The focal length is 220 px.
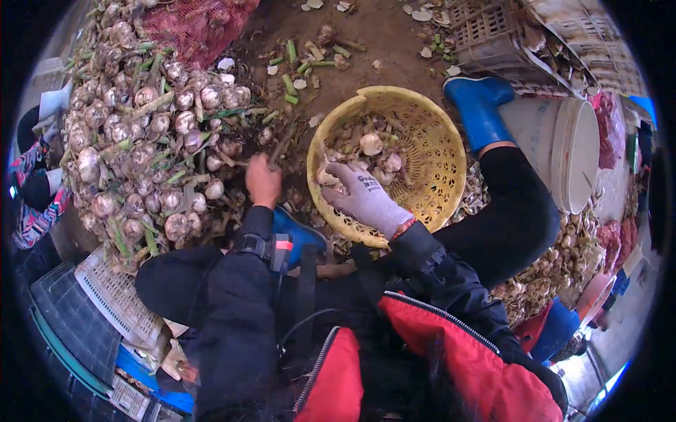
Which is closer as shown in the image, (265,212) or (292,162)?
(265,212)

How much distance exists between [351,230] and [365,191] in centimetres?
20.7

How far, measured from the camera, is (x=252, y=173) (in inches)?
16.00

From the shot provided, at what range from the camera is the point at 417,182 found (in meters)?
0.54

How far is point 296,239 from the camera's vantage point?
0.47 metres

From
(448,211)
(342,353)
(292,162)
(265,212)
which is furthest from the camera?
(292,162)

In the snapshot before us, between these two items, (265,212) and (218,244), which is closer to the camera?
(265,212)

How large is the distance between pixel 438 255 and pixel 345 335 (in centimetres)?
16.2

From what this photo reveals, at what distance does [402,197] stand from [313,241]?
256 millimetres

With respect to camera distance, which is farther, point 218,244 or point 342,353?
point 218,244

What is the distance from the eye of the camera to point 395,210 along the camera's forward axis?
0.975 ft

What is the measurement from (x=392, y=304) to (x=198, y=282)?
26.8cm

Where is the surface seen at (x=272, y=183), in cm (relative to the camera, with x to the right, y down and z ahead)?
(-12.8, -4.1, 41.7)

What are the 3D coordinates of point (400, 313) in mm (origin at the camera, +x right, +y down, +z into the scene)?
(69, 119, 205)

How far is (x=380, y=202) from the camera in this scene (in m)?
0.30

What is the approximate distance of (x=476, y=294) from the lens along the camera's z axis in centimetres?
23.7

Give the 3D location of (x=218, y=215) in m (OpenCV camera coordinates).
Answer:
(-0.315, 0.032, 0.515)

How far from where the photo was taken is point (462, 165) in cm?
39.9

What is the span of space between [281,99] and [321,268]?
1.354ft

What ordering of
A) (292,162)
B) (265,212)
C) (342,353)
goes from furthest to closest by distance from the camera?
1. (292,162)
2. (265,212)
3. (342,353)

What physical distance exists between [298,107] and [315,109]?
1.71 inches

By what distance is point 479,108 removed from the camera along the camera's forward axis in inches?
15.76

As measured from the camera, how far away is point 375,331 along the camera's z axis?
30.6 centimetres
